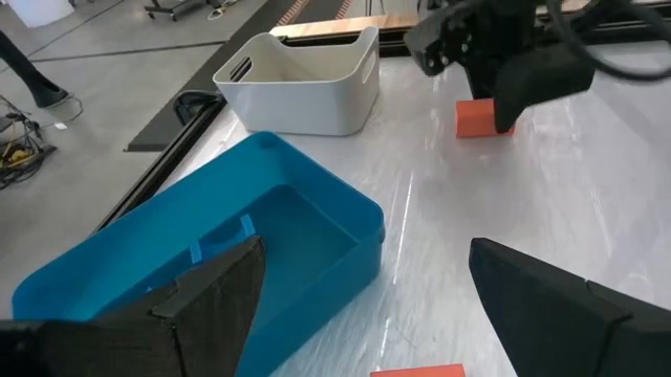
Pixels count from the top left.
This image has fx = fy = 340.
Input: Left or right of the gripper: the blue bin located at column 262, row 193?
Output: left
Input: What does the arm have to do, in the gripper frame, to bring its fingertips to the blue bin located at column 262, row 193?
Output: left: 3.8 in, down: 3.0 in, forward: 10.3 in
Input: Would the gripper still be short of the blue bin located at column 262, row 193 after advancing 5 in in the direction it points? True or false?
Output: true
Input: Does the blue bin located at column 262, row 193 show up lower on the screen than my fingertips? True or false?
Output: false
